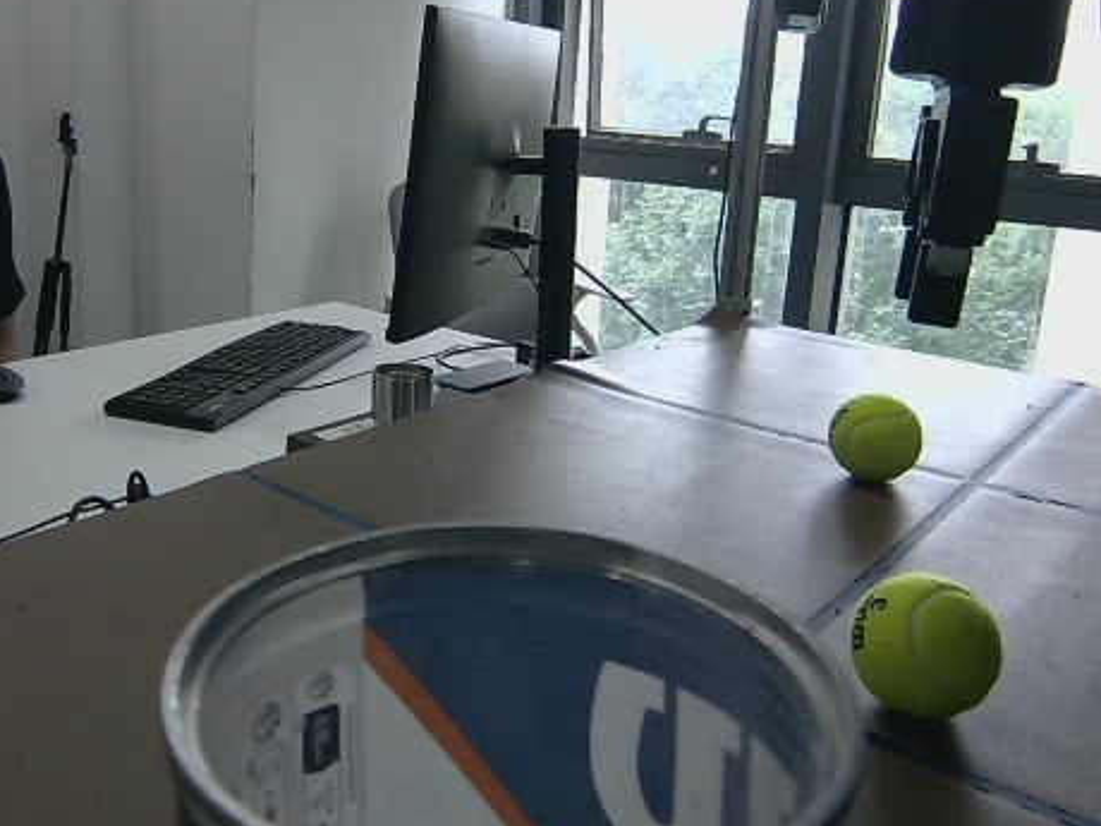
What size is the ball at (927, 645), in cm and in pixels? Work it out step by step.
Real size ≈ 6.6 cm
Endpoints: (927, 573), (927, 717)
Size in pixels = 717 - 573 = 144 px
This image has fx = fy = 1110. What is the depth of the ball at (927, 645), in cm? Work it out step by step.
Depth = focal length * real size / size in pixels = 1110 * 6.6 / 144 = 50.9 cm
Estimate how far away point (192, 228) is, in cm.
259.6
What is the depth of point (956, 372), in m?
1.196
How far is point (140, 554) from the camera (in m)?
0.675
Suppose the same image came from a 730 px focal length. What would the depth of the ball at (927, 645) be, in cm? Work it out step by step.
Depth = focal length * real size / size in pixels = 730 * 6.6 / 144 = 33.5 cm
